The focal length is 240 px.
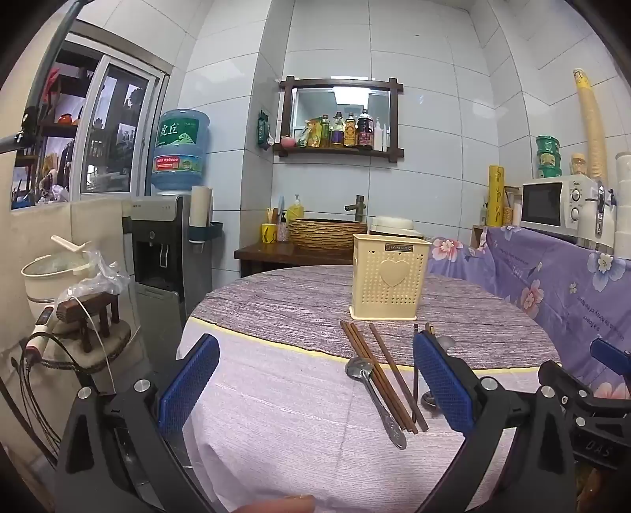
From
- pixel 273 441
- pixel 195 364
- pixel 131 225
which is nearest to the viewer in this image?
pixel 195 364

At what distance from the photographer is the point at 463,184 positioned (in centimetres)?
124.4

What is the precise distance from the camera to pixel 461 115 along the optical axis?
1.135 m

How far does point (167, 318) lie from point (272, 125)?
1225 millimetres

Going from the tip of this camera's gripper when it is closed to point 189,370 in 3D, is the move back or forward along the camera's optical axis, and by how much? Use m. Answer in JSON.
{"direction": "back", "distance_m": 0.056}

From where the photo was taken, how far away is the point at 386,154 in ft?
4.055

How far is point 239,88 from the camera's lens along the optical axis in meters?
0.950

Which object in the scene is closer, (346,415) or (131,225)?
(346,415)

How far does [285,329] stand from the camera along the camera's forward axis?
398 mm

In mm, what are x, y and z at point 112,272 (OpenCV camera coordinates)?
(-495, 19, 433)

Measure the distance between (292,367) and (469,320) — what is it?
385mm

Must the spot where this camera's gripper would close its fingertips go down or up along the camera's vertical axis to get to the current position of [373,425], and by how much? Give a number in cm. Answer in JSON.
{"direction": "down", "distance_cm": 12.7}

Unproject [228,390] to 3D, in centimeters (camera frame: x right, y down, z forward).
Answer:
(-10.1, 14.5, 23.9)

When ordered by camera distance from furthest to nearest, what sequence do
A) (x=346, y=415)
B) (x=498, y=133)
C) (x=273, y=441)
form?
(x=498, y=133) → (x=346, y=415) → (x=273, y=441)

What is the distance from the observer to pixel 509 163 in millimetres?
1034

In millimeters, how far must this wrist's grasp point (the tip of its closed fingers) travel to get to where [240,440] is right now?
151

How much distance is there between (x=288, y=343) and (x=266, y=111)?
51.55 inches

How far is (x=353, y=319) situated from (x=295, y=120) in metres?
1.377

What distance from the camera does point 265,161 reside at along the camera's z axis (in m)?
1.288

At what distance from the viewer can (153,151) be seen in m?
0.948

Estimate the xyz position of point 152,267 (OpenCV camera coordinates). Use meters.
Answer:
(-0.764, 0.013, 0.944)

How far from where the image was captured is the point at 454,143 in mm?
1195

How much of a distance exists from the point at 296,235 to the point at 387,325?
743 millimetres

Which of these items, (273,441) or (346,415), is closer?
(273,441)

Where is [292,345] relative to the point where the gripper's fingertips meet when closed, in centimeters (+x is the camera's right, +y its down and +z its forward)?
(-3.6, 8.6, 21.9)

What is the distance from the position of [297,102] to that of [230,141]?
617 mm
